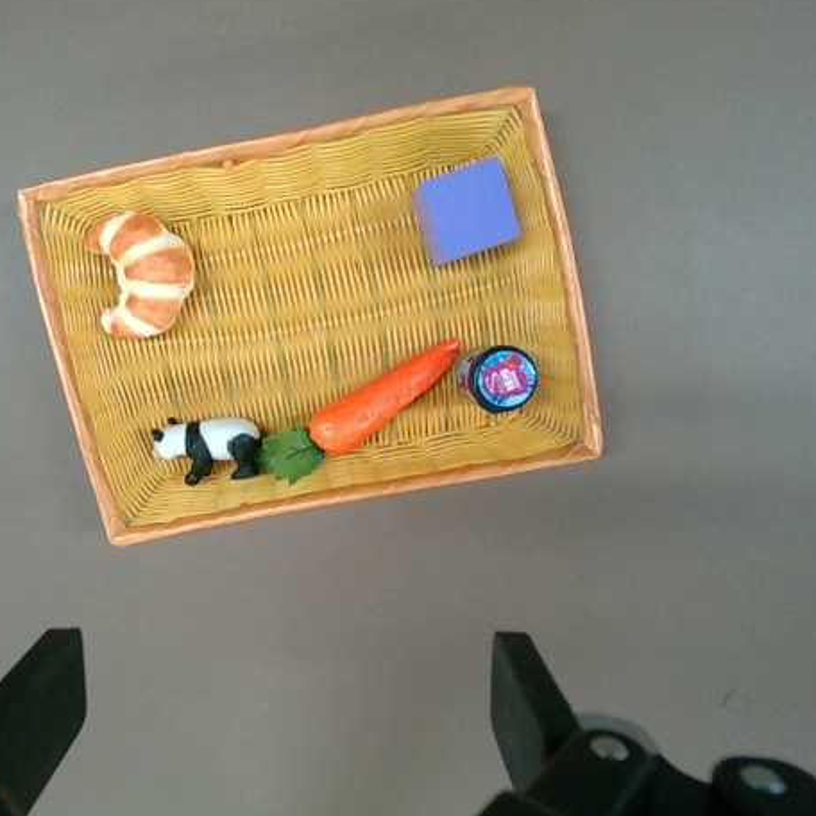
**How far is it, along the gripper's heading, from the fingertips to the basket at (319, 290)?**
The forward offset of the basket at (319, 290) from the gripper's fingertips along the tool axis is 43.1cm.

